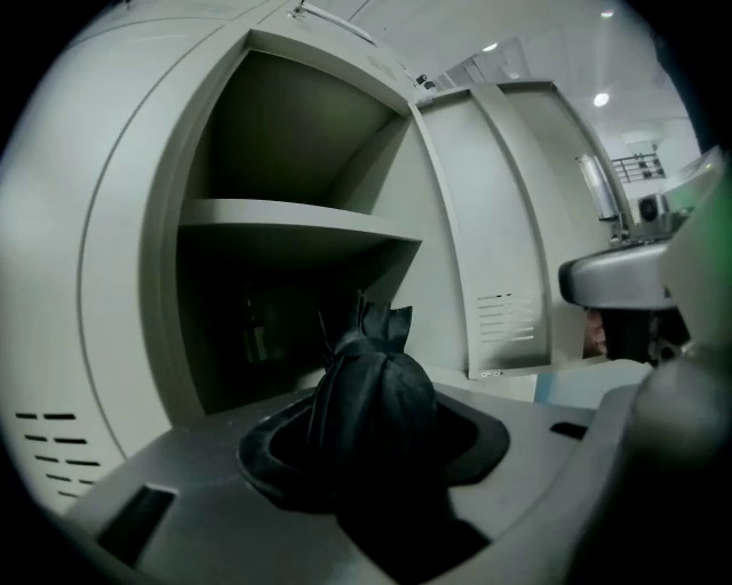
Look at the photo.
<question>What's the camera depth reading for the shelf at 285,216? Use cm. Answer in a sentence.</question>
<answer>The distance from the camera to the shelf at 285,216 is 11.5 centimetres.</answer>
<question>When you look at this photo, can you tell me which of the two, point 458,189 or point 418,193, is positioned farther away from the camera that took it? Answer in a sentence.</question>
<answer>Given point 458,189 and point 418,193, the farther one from the lens is point 418,193.</answer>
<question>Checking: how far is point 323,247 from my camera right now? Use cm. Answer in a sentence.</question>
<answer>In camera coordinates, point 323,247 has a depth of 20.2 centimetres.</answer>
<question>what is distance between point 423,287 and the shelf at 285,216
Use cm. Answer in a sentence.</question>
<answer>Going straight from point 423,287 to the shelf at 285,216 covers 19.8 centimetres.</answer>
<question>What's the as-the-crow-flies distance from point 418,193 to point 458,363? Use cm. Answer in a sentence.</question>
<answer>The direct distance between point 418,193 and point 458,363 works out to 25.0 centimetres.</answer>
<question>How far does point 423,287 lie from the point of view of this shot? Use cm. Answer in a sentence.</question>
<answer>In camera coordinates, point 423,287 has a depth of 24.4 centimetres.</answer>
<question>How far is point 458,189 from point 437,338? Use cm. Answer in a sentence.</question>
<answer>Taking depth into account, point 458,189 and point 437,338 are 20.5 centimetres apart.</answer>
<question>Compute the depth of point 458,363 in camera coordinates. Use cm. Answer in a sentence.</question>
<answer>Point 458,363 lies at roughly 21.3 centimetres from the camera.</answer>
